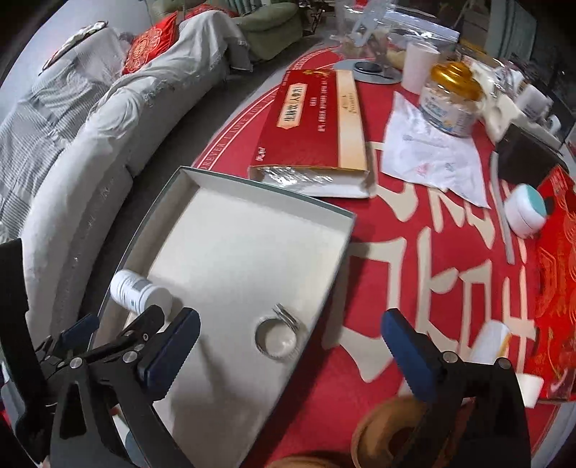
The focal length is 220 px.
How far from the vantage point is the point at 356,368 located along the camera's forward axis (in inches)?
6.20

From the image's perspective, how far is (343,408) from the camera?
0.145 m

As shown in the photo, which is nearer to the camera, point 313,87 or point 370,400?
point 370,400

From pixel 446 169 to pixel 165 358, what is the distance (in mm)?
316

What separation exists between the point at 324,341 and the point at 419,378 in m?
0.111

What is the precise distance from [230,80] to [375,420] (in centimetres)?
175.6

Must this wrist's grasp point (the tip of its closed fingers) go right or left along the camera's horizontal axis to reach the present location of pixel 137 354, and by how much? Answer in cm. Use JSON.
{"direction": "left", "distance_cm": 6.1}

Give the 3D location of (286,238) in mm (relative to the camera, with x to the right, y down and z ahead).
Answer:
(-4, -8, 209)

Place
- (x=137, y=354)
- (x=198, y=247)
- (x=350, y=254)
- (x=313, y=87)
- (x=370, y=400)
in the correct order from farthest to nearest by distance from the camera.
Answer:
(x=313, y=87)
(x=198, y=247)
(x=350, y=254)
(x=370, y=400)
(x=137, y=354)

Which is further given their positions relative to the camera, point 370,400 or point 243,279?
point 243,279

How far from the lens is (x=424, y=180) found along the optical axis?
213 millimetres

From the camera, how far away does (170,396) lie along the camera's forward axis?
0.159 m

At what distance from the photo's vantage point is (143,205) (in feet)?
2.713

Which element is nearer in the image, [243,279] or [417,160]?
[243,279]

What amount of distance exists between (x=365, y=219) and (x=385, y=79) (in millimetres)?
340

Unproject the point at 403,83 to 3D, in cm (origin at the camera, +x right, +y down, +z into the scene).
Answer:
(21.6, -31.4, 30.1)

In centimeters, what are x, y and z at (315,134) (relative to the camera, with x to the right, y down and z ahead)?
(2.9, -13.0, 23.3)

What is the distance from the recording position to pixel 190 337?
9.4 centimetres

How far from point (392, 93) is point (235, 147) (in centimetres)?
29.3

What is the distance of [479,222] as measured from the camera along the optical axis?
0.187m

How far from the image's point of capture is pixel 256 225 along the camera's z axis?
0.219 metres

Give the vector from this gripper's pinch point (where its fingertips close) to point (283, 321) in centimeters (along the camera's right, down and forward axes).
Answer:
(-0.7, 2.5, 4.8)

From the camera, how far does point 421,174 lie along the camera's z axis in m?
0.217

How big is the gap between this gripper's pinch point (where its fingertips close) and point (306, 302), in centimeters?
5.6

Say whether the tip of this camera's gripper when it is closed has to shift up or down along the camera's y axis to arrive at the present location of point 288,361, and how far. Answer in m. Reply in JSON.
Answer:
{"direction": "down", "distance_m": 0.058}

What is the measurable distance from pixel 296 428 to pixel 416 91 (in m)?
0.519

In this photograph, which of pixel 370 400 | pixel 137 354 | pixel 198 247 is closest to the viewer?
pixel 137 354
